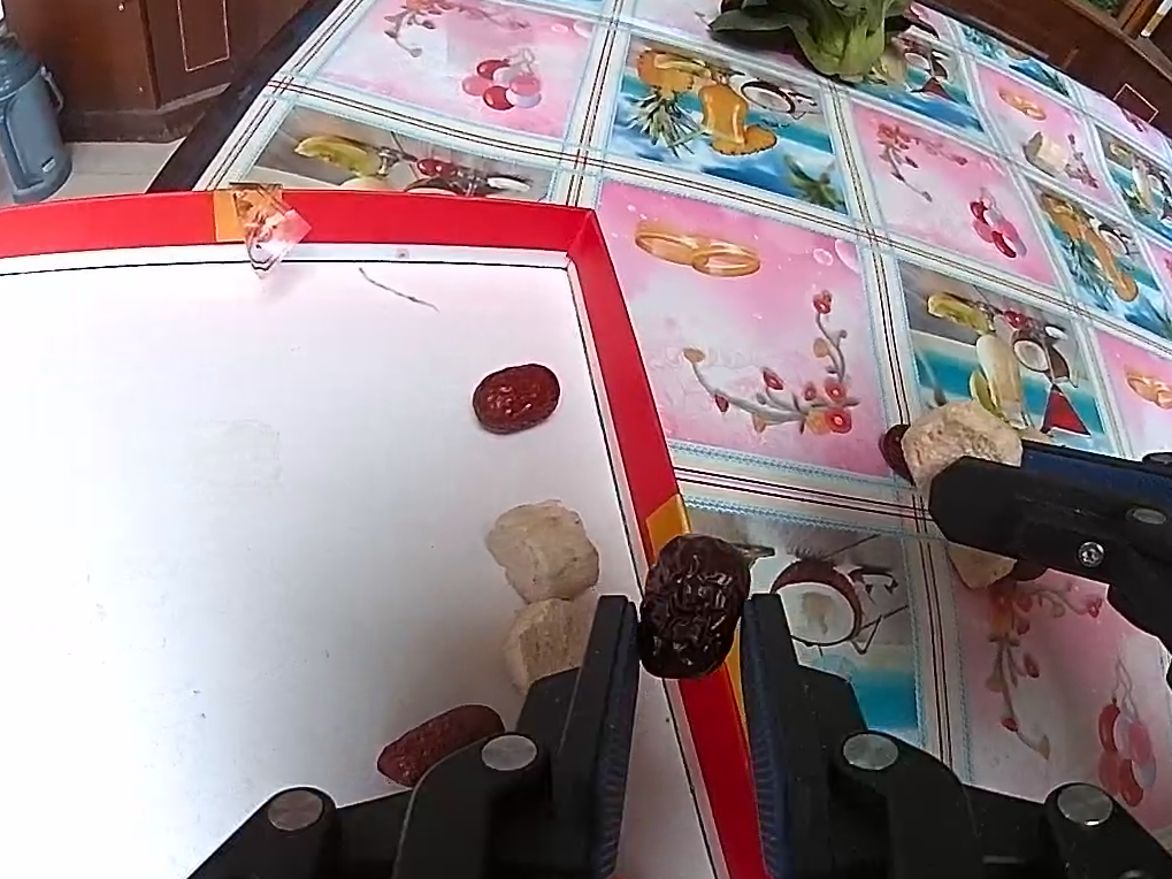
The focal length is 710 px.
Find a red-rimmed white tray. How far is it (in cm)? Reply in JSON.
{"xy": [161, 511], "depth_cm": 15.7}
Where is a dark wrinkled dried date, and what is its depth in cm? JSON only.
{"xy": [692, 604], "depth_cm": 11.8}
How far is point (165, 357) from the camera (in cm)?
17.7
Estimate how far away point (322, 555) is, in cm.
17.2
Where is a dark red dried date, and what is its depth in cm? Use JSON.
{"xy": [520, 397], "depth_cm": 20.4}
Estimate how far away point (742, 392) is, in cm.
26.0
